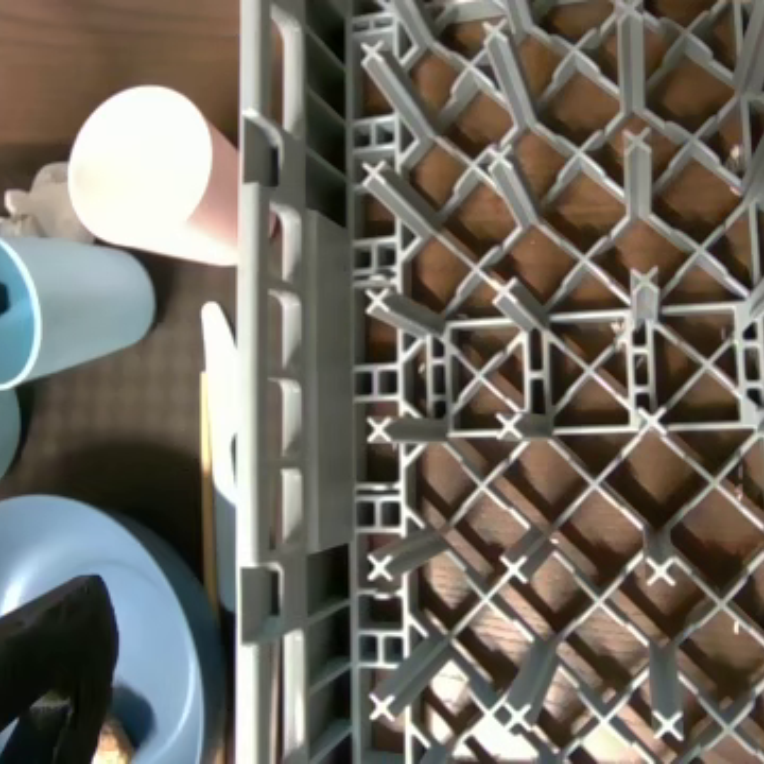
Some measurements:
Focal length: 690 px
Along the tool axis, the large blue plate at (x=39, y=540) sits beyond the tool tip by 24 cm.
Along the tool axis, the grey rack at (x=344, y=644) sits beyond the tool tip by 19 cm.
Measured sideways from the fingers, the position of the grey rack at (x=344, y=644) is 7 cm left.
